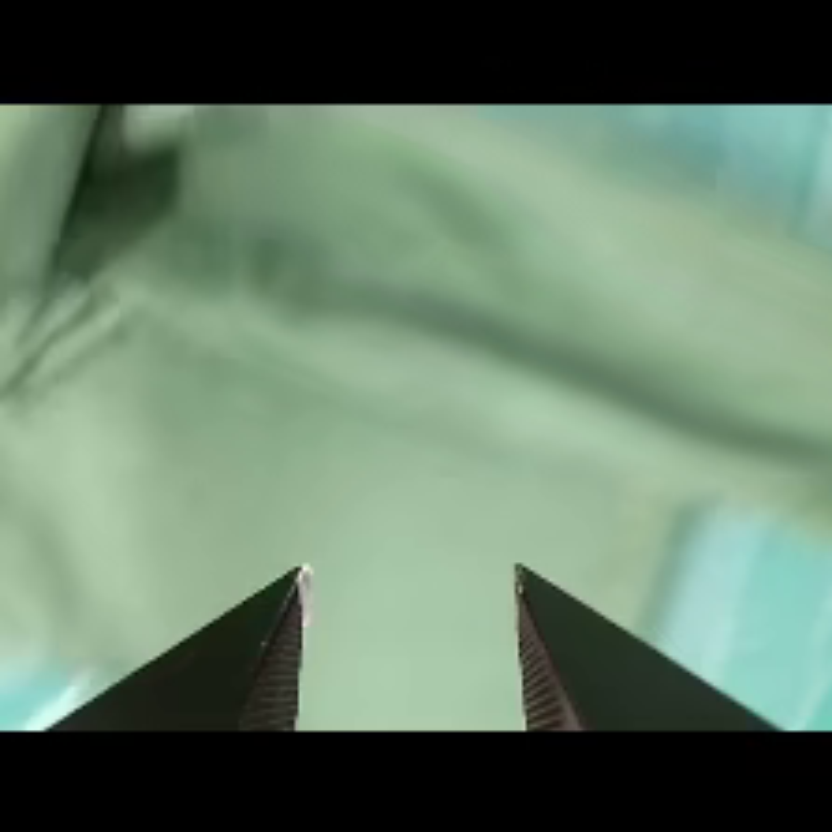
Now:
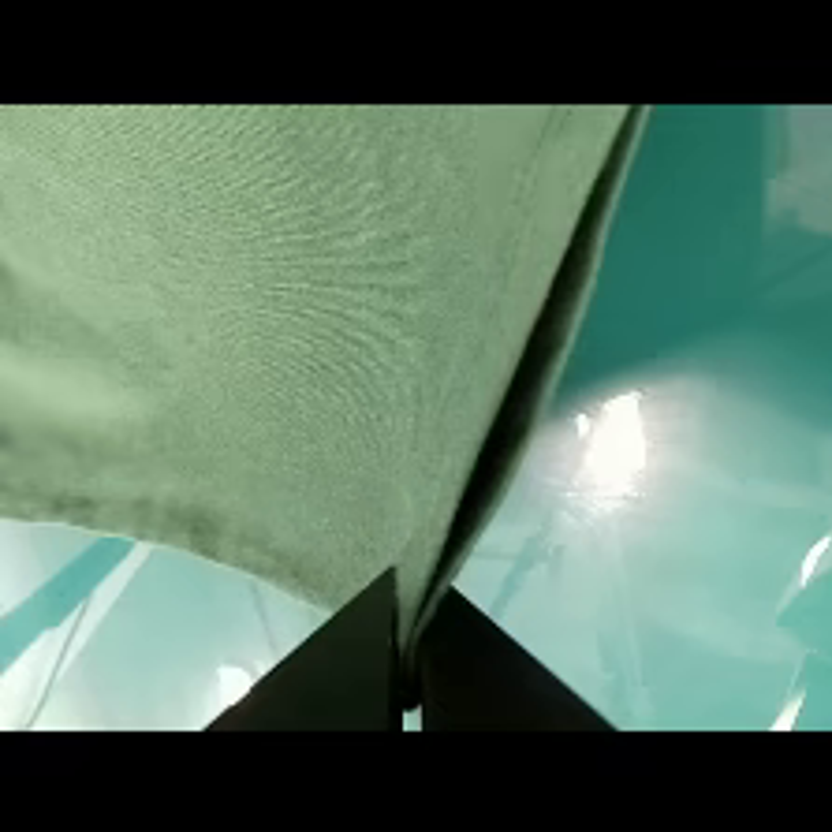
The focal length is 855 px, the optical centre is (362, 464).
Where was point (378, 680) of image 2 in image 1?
on the gripper
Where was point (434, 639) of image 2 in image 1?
on the gripper
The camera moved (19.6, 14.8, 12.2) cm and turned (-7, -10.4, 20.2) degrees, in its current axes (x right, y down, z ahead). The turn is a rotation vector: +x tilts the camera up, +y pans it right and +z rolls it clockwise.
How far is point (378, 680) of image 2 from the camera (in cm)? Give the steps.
In image 1: it moves with the camera, so can't triangulate
Depth by eye ≈ 11.9 cm
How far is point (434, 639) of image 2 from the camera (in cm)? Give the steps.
In image 1: it moves with the camera, so can't triangulate
Depth by eye ≈ 13.1 cm
